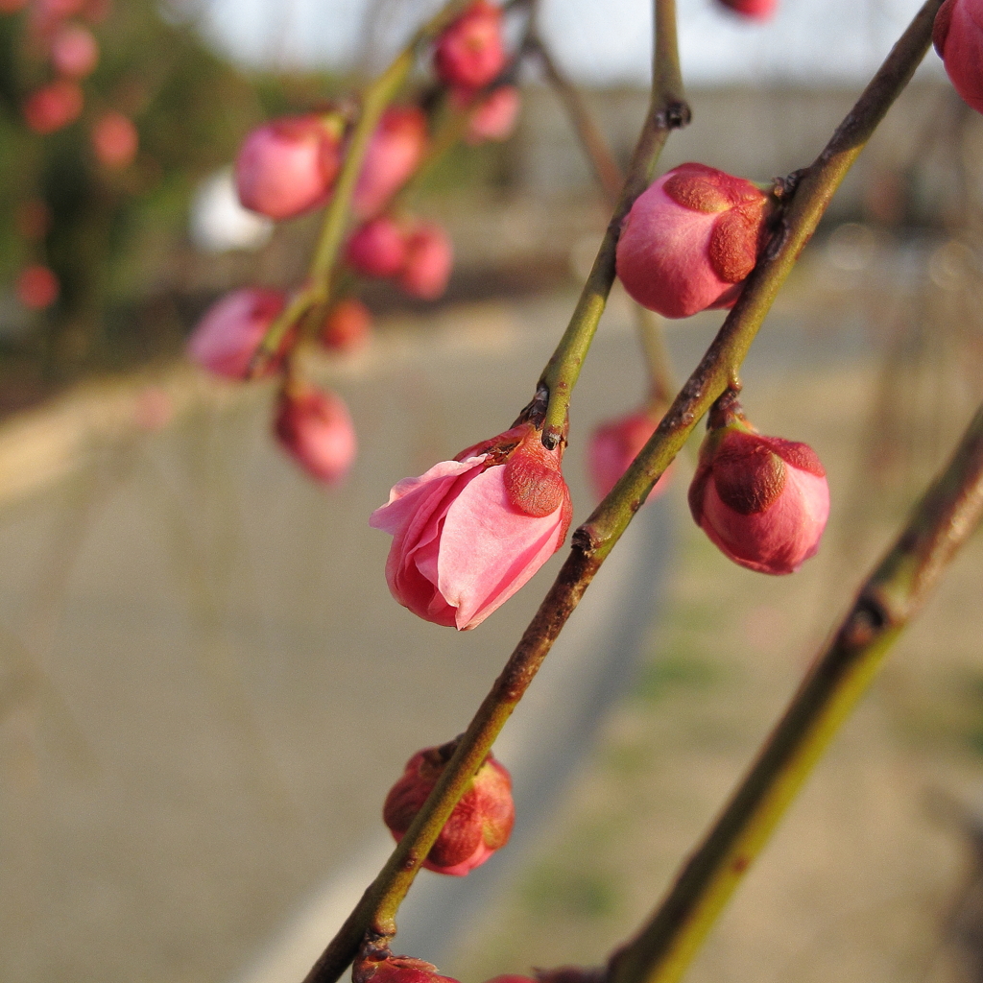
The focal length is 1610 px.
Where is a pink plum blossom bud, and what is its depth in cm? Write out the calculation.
Pixel: (475, 527)
Edge pixels: (400, 602), (563, 443)
Apparent span = sqrt((563 - 400)^2 + (602 - 443)^2) = 228 px
Actual span ≈ 1.4 cm
Depth = focal length * actual span / apparent span = 1610 * 1.4 / 228 = 9.9 cm
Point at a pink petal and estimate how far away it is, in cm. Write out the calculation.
Pixel: (491, 547)
Edge pixels: (457, 626), (502, 468)
Apparent span = sqrt((502 - 457)^2 + (626 - 468)^2) = 164 px
Actual span ≈ 1.0 cm
Depth = focal length * actual span / apparent span = 1610 * 1.0 / 164 = 9.8 cm
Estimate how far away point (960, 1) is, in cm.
10.0
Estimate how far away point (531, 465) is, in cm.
9.9
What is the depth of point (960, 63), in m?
0.10
